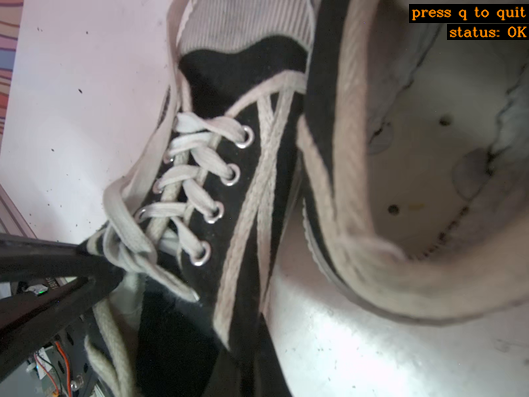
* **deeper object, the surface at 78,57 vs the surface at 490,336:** the surface at 78,57
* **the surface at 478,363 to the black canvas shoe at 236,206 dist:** 12.5 cm
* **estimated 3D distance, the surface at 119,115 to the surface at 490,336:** 28.3 cm
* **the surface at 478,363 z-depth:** 10.4 cm
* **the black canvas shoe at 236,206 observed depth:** 8.4 cm
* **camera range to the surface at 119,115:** 19.9 cm
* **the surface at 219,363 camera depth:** 6.7 cm
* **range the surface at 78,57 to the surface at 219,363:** 30.5 cm
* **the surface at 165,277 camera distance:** 9.6 cm
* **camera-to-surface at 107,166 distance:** 20.7 cm
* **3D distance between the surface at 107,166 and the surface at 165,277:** 16.9 cm
